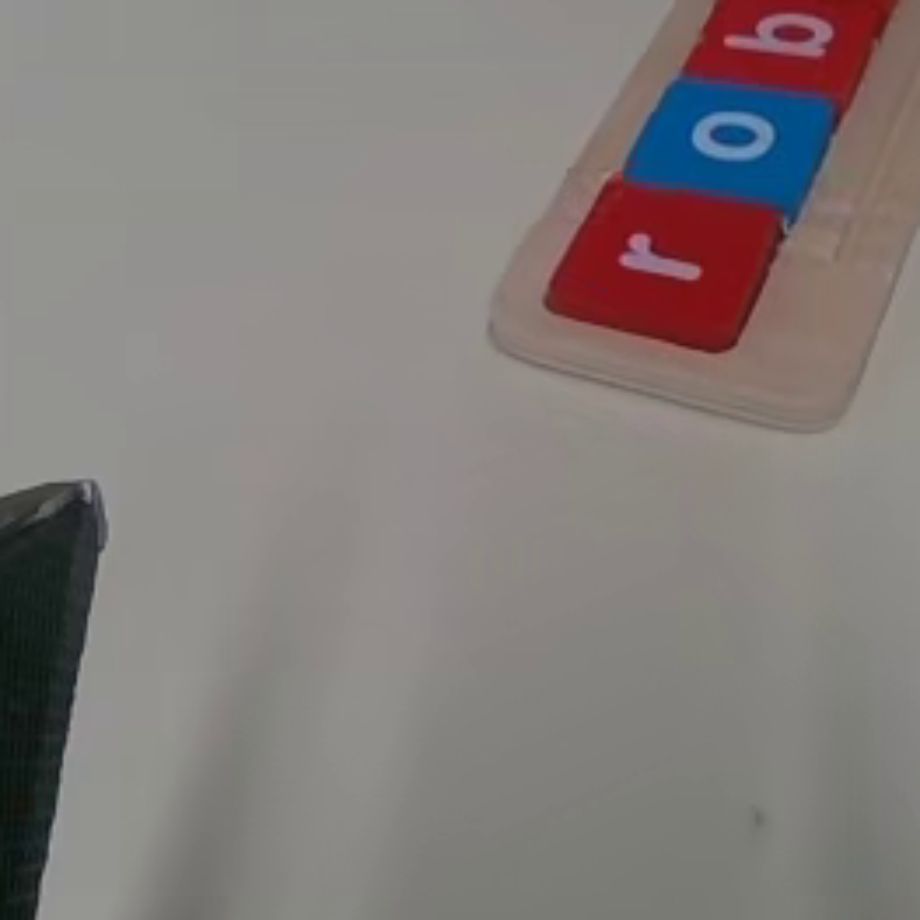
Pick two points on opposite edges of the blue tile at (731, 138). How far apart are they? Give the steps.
True size ≈ 2.9 cm
Edge pixels: (653, 118), (819, 162)
Size in the image = sqrt((819 - 653)^2 + (162 - 118)^2) = 172 px
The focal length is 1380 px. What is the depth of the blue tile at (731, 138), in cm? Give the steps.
Distance from the camera = focal length * true size / size in the image = 1380 * 2.9 / 172 = 23.3 cm
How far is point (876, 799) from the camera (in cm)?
15.8
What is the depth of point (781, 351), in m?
0.20
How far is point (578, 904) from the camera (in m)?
0.15
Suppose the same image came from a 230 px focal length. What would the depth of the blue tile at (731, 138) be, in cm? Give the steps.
Distance from the camera = focal length * true size / size in the image = 230 * 2.9 / 172 = 3.9 cm
